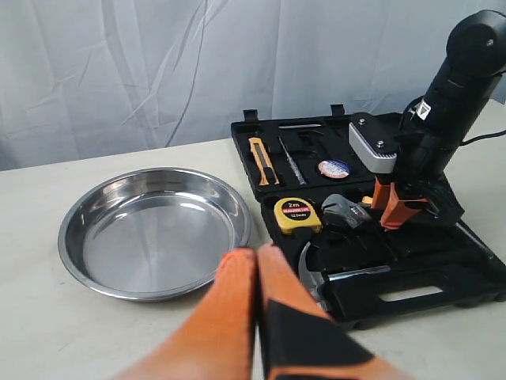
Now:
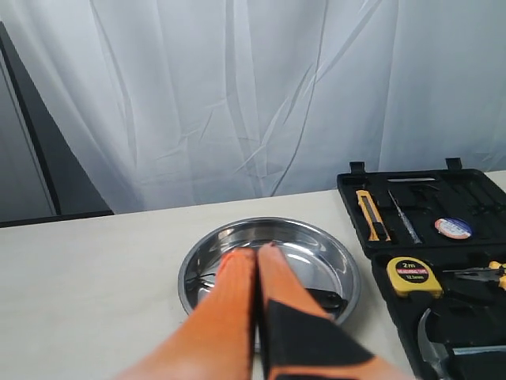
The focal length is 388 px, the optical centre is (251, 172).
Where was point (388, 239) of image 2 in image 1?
[277, 182]
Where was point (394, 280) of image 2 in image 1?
[280, 220]
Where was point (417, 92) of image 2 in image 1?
[304, 39]
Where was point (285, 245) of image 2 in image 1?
[177, 195]
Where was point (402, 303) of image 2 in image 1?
[286, 240]
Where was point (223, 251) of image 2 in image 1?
[109, 206]
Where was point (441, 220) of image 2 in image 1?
[324, 162]
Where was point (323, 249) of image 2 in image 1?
[216, 196]
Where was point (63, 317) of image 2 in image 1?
out of view
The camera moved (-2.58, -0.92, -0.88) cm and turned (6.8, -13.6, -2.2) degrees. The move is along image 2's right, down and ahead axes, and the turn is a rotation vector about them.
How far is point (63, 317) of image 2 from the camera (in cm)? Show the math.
In image 1: out of view, so can't triangulate
Depth by eye ≈ 50.0 cm
